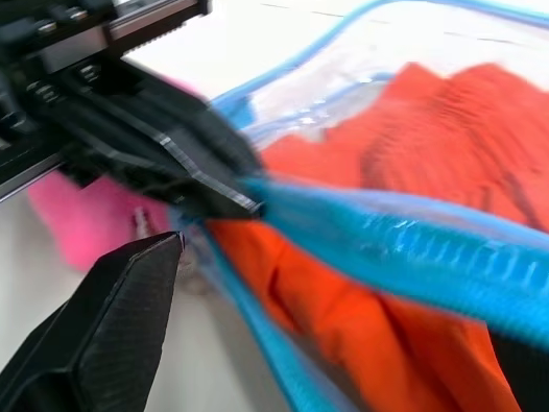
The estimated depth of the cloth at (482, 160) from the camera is 0.173 meters.
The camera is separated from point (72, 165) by 0.130 meters.
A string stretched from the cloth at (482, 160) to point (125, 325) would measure 0.160 meters.
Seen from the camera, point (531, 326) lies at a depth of 0.062 meters.
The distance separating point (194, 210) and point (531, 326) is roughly 0.078 meters.
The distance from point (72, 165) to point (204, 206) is 0.053 meters.
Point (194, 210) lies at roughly 0.108 meters from the camera.
